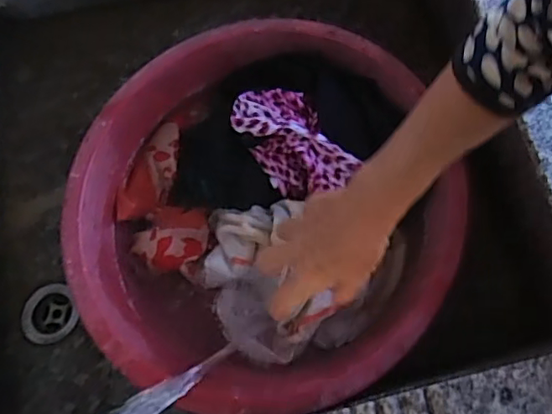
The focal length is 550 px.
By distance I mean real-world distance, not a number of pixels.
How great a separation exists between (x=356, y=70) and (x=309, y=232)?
0.753ft

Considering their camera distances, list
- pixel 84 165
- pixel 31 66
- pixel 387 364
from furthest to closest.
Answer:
pixel 31 66 → pixel 84 165 → pixel 387 364

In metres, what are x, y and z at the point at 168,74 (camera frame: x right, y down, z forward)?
(-0.112, -0.143, 0.593)

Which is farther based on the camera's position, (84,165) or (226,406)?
(84,165)

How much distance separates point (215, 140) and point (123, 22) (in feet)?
0.85

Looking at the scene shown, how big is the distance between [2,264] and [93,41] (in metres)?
0.29

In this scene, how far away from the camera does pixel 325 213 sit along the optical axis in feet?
1.41

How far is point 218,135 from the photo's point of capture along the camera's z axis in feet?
2.01

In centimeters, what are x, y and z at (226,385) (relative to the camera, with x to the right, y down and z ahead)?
(-3.7, 14.6, 52.5)

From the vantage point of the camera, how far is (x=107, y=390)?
64.0 cm

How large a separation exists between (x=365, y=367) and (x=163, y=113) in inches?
13.19

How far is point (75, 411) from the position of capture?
25.63 inches

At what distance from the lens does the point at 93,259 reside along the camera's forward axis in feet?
1.85

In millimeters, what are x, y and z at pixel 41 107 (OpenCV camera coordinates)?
(-287, -131, 732)

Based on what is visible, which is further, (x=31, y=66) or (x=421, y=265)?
(x=31, y=66)

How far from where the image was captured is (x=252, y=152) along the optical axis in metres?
0.58

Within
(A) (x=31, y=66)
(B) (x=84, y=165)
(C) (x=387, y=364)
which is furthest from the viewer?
(A) (x=31, y=66)

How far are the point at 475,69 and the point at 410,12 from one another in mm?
356

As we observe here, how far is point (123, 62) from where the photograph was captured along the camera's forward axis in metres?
0.75

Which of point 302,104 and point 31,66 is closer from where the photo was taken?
point 302,104

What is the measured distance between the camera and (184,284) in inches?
23.46

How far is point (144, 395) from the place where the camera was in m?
0.39

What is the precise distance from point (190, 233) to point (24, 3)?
1.232 ft
